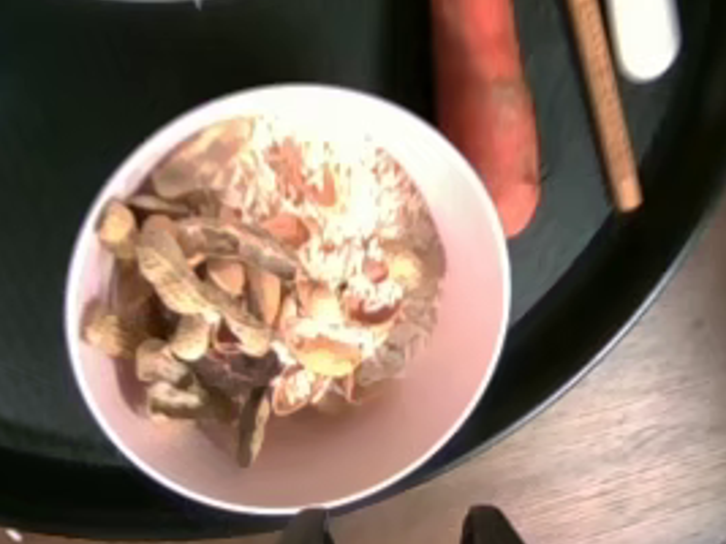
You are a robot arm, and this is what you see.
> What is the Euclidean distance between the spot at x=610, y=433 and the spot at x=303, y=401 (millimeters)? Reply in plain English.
Roughly 130 mm in a straight line.
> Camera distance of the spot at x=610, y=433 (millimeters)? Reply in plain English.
It's about 333 mm away.
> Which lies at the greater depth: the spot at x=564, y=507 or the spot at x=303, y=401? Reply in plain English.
That would be the spot at x=564, y=507.
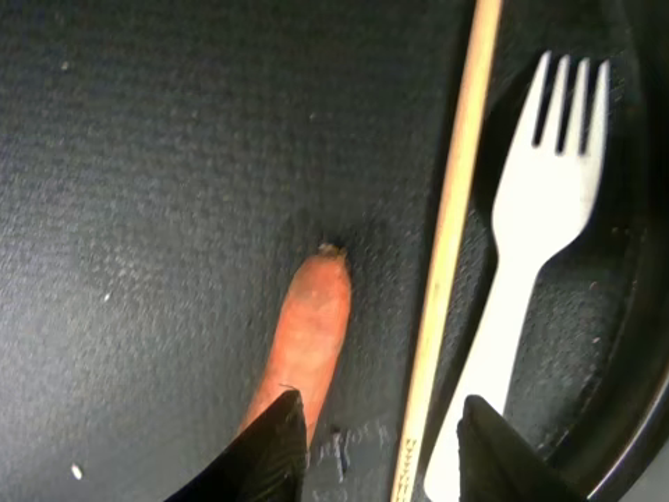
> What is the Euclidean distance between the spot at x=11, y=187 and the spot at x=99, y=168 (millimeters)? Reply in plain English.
Roughly 33 mm in a straight line.
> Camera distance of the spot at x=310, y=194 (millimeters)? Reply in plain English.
It's about 142 mm away.
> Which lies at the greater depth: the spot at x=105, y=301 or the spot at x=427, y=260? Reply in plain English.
That would be the spot at x=105, y=301.
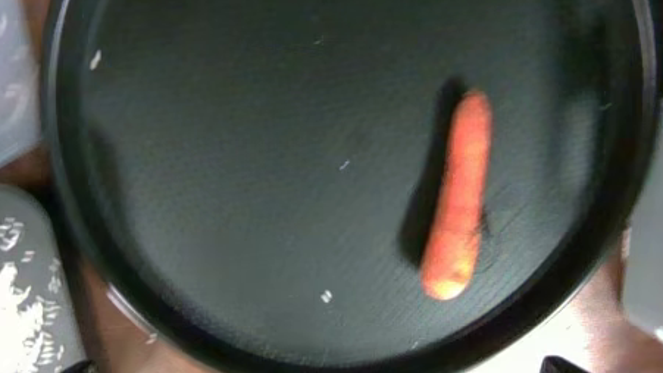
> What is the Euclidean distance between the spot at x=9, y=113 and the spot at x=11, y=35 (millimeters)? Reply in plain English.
Roughly 43 mm in a straight line.
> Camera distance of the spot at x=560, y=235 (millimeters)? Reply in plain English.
It's about 327 mm away.
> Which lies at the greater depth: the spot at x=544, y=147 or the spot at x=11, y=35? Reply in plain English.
That would be the spot at x=544, y=147.
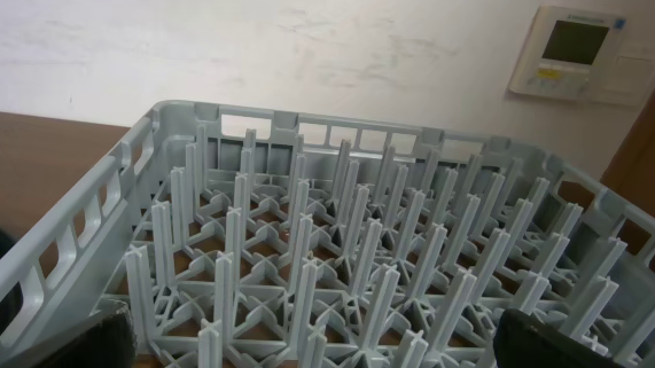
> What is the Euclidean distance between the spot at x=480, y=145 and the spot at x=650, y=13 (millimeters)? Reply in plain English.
Roughly 326 mm in a straight line.
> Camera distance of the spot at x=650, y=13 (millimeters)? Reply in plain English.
It's about 569 mm away.
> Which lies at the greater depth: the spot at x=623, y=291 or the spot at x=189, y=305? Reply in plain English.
That would be the spot at x=623, y=291.
